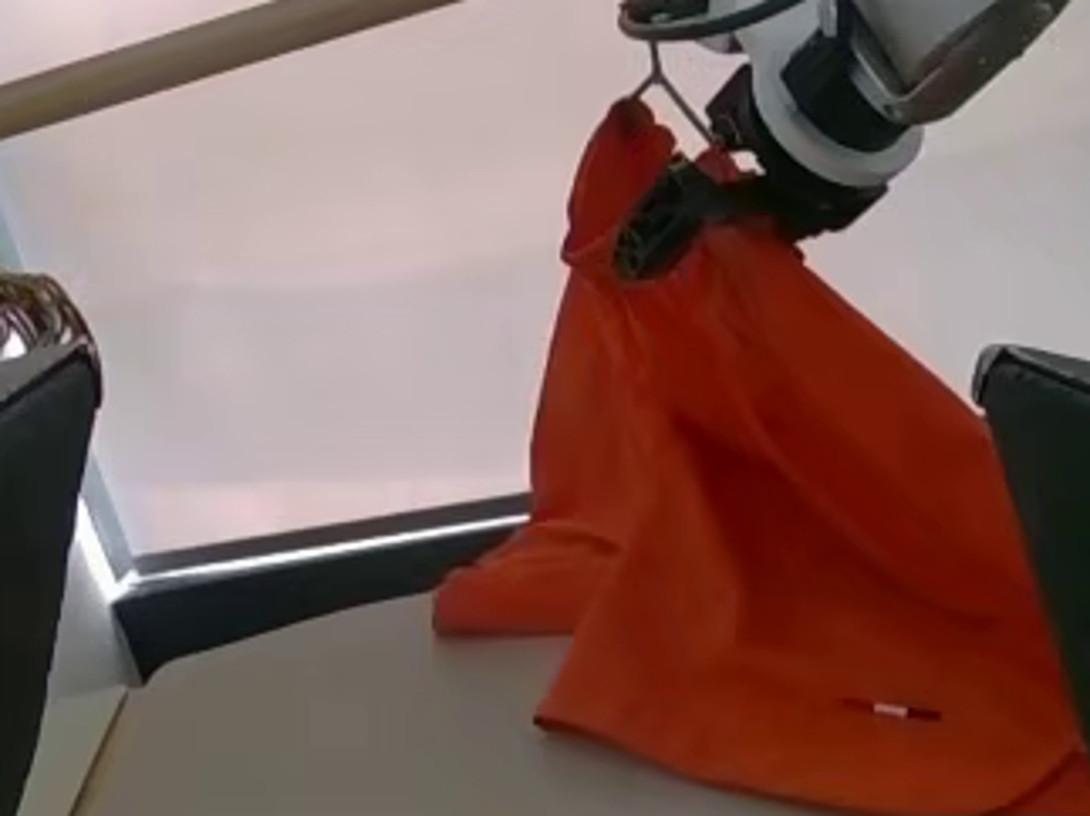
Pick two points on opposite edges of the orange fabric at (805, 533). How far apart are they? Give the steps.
Real size ≈ 18.8 cm
Opposite edges: (612, 742), (942, 386)
Size in pixels = √((942 - 612)² + (742 - 386)²) = 485 px
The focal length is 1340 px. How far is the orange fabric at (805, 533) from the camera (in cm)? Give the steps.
Depth = focal length · real size / size in pixels = 1340 · 18.8 / 485 = 51.9 cm
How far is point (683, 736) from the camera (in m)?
0.500
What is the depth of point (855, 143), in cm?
49.6
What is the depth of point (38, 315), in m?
0.782
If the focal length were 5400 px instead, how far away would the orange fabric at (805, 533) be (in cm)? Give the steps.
Depth = focal length · real size / size in pixels = 5400 · 18.8 / 485 = 209.3 cm
